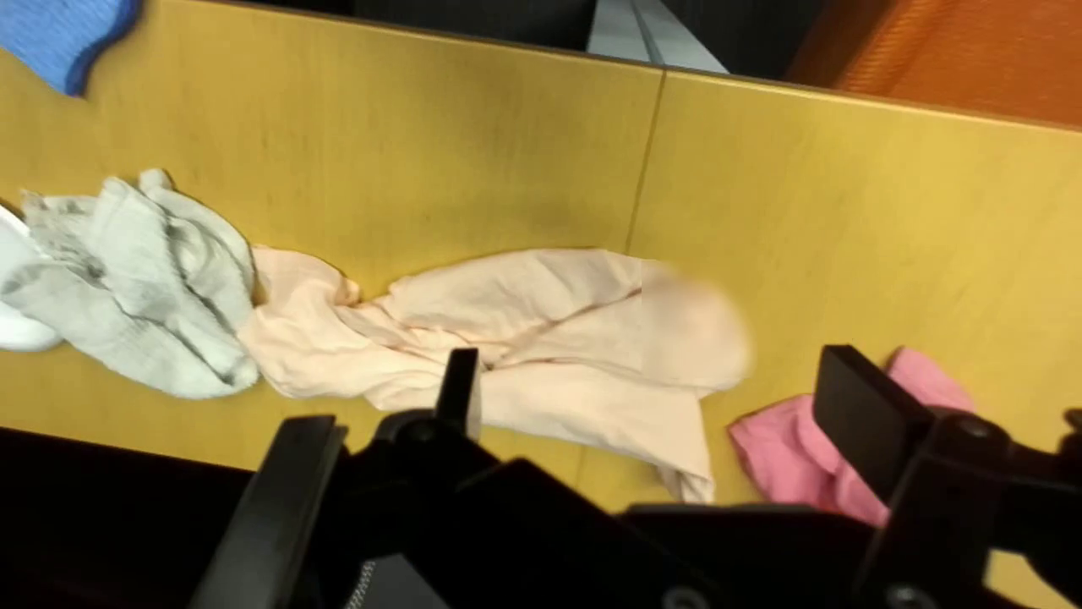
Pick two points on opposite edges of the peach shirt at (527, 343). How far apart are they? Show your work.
Actual span ≈ 39.5 cm
Opposite edges: (260, 273), (715, 392)
Span in the image = √((715 - 260)² + (392 - 273)²) = 470 px
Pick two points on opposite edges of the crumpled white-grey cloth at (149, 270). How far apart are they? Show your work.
Actual span ≈ 15.3 cm
Opposite edges: (97, 358), (191, 200)
Span in the image = √((191 - 97)² + (358 - 200)²) = 184 px
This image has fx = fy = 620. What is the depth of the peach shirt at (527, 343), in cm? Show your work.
Depth = focal length × actual span / span in the image = 620 × 39.5 / 470 = 52.1 cm
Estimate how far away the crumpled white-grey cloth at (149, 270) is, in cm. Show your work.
Depth = focal length × actual span / span in the image = 620 × 15.3 / 184 = 51.6 cm
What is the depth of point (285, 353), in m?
0.528
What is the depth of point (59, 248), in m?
0.487
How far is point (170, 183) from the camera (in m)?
0.499
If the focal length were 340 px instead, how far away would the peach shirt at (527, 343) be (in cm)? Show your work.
Depth = focal length × actual span / span in the image = 340 × 39.5 / 470 = 28.6 cm
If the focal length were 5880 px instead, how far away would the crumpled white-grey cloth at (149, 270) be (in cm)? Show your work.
Depth = focal length × actual span / span in the image = 5880 × 15.3 / 184 = 488.9 cm
